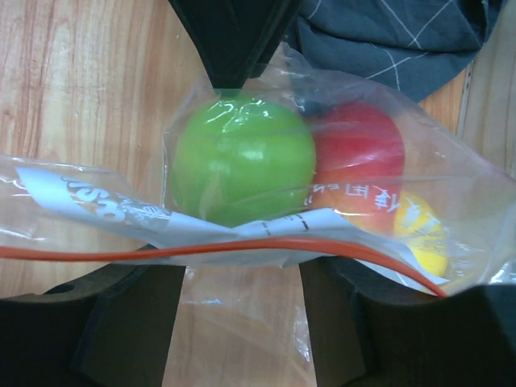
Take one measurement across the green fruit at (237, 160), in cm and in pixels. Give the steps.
True size ≈ 7.0 cm
Edges: (178, 143), (311, 182)
Size in pixels = sqrt((311 - 178)^2 + (182 - 143)^2) = 139 px
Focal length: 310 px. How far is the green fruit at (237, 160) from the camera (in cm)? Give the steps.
Distance = focal length * true size / size in pixels = 310 * 7.0 / 139 = 15.6 cm
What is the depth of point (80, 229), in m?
0.182
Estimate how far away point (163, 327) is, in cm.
11.1
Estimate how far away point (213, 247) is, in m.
0.103
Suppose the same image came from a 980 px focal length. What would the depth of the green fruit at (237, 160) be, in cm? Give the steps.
Distance = focal length * true size / size in pixels = 980 * 7.0 / 139 = 49.4 cm
